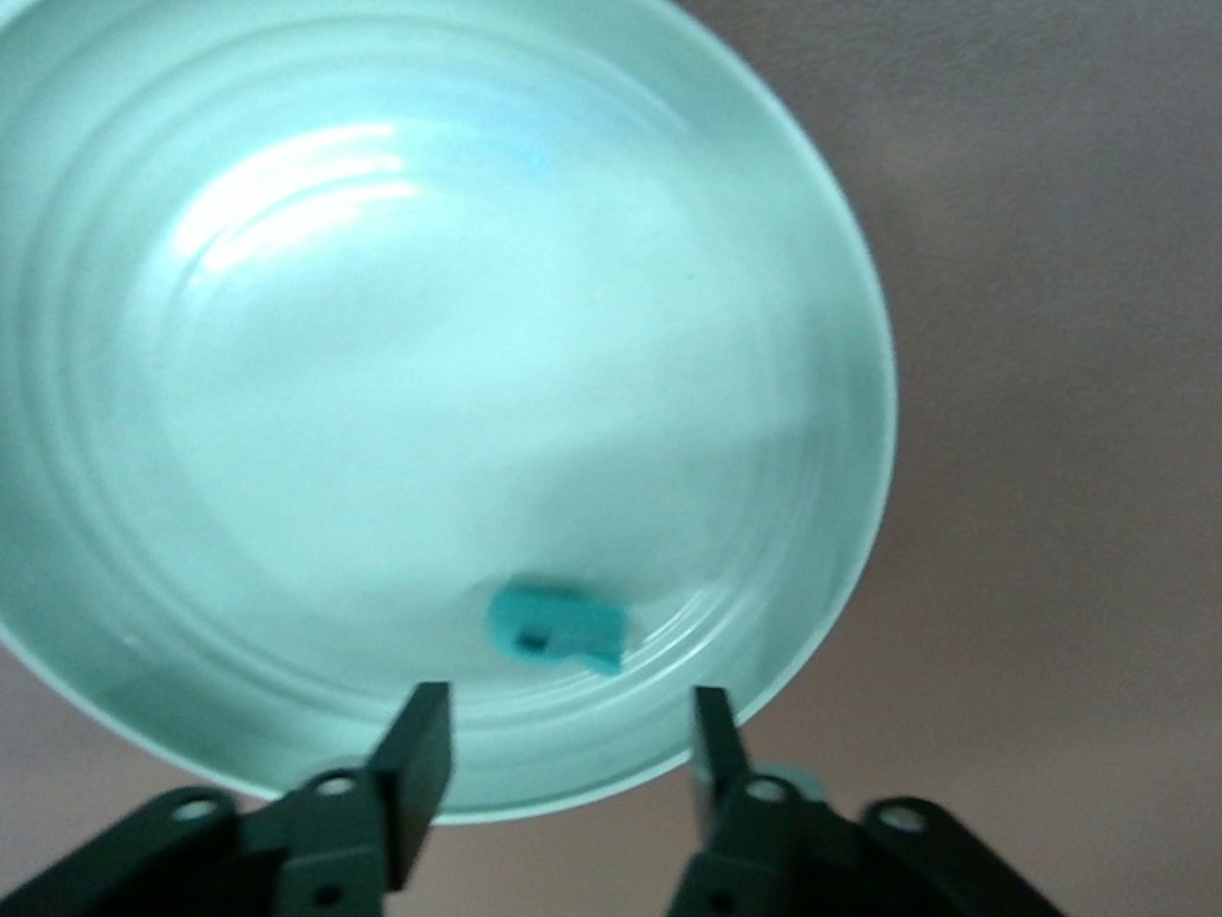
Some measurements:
How far off is the mint plate near x=804, y=249 from the teal letter near x=556, y=627 in mm? Answer in JSON.
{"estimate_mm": 105}
The teal letter or the mint plate, farther from camera? Answer in JSON.
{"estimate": "teal letter"}
What does the teal letter measure across in mm? Answer in JSON.
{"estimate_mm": 19}
How long would the teal letter be if I held it up to a ruler in mm? Answer in JSON.
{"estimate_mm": 34}
